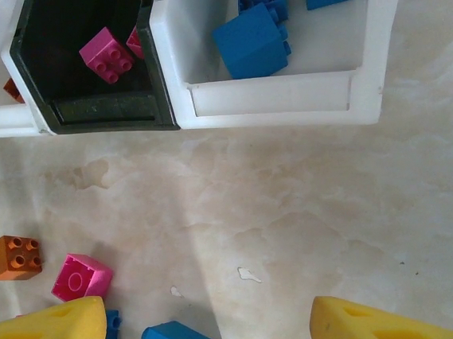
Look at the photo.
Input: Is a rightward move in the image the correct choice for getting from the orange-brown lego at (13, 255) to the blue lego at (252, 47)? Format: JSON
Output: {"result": "yes"}
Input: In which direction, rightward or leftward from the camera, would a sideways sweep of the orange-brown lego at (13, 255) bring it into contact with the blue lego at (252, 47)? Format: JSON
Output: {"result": "rightward"}
